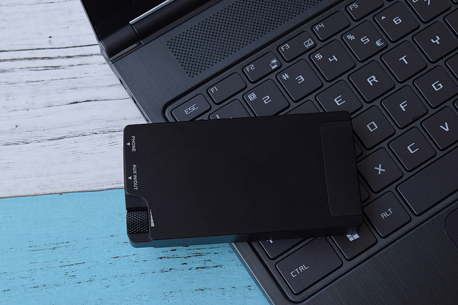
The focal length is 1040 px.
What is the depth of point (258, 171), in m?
0.465
